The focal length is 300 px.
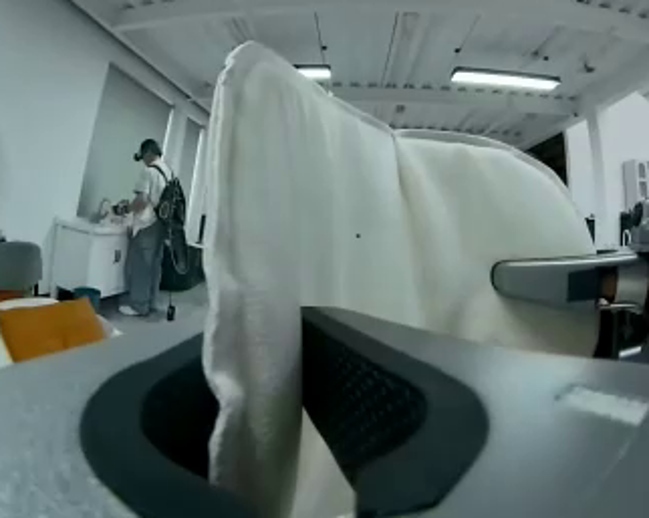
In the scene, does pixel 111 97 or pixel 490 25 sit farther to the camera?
pixel 111 97

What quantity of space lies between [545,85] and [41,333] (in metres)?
4.384

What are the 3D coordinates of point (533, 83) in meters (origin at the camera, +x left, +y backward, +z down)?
(-2.191, -2.511, -1.579)

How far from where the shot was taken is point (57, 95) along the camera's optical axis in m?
1.723

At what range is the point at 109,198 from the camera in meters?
2.770

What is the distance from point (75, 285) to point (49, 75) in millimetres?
1849

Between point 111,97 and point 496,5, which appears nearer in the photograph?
point 496,5

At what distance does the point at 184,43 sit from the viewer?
2.532 metres

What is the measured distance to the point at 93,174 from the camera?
96.56 inches

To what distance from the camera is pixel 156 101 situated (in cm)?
314.3

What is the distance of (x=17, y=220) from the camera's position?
1.702m

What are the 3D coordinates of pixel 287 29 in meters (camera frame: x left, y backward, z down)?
(0.294, -2.340, -2.161)

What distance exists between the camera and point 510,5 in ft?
5.442

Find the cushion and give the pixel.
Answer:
(283,259)

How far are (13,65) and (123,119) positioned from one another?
1457 mm

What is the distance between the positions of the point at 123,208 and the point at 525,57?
441.3 centimetres

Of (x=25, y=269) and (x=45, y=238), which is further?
(x=45, y=238)

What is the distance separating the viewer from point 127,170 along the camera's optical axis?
2.956 meters
